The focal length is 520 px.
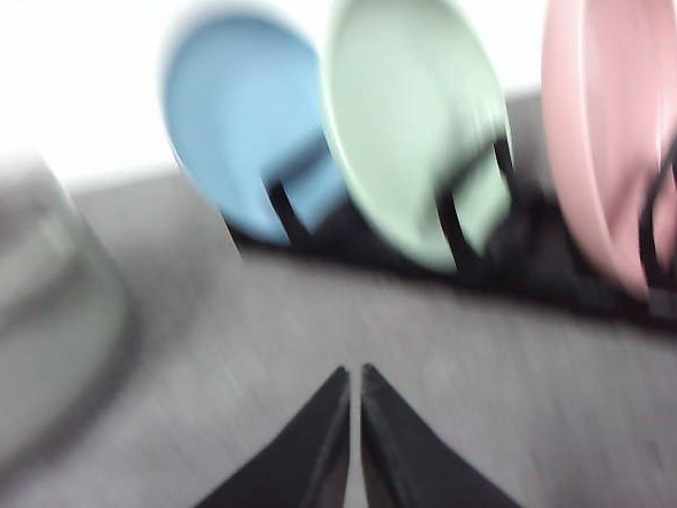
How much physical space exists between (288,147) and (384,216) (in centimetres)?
20.1

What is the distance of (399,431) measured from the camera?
0.080m

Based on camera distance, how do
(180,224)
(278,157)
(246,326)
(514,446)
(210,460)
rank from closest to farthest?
(514,446)
(210,460)
(246,326)
(278,157)
(180,224)

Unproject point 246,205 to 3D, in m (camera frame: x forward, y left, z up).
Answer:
(0.437, 0.077, 0.040)

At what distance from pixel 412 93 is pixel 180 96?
18.4 cm

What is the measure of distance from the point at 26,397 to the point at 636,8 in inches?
17.26

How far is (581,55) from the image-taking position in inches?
8.17

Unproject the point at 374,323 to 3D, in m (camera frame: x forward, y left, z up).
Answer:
(0.333, -0.023, -0.045)

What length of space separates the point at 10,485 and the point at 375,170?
28.0 cm

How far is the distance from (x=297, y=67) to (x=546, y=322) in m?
0.345

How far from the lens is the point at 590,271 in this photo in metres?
0.303

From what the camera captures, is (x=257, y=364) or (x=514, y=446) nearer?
(x=514, y=446)

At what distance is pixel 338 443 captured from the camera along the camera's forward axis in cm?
8.5

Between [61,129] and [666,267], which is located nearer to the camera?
[666,267]

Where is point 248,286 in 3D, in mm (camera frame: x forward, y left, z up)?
(409, 71, -25)

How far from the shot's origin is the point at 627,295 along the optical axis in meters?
0.282

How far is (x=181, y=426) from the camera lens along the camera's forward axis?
0.982 ft

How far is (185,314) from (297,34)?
0.286 meters

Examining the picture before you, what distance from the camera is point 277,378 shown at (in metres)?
0.313

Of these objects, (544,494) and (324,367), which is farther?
(324,367)

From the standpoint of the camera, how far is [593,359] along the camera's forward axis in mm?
265

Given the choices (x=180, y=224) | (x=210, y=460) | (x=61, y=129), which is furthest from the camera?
(x=61, y=129)

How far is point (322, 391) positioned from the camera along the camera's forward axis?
0.095 m
